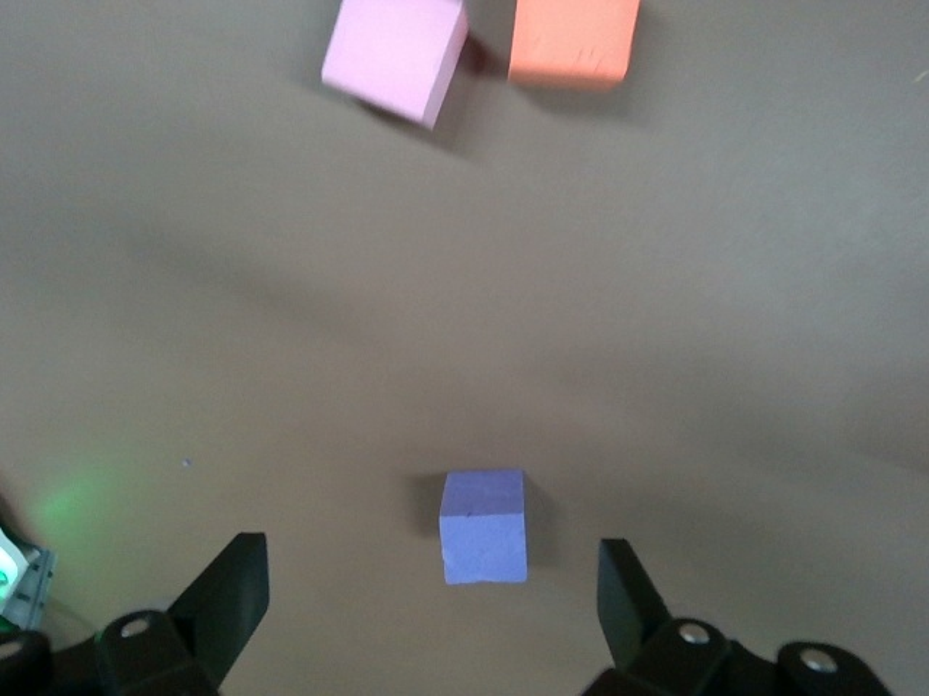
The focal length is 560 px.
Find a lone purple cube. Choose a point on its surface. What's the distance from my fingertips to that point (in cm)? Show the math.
Where the fingertips would meet: pixel (433, 566), depth ≈ 16.4 cm
Lone purple cube: pixel (485, 525), depth ≈ 38.9 cm
Forward = object depth - fingertip depth = 38.9 - 16.4 = 22.5 cm
Right of the fingertips ≈ 2.2 cm
Down from the fingertips ≈ 5.6 cm
Total distance = sqrt(forward^2 + right^2 + down^2) = sqrt(22.5^2 + 2.2^2 + 5.6^2) = 23.3 cm
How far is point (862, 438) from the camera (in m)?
0.419
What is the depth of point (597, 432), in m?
0.429
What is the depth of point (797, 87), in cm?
34.7
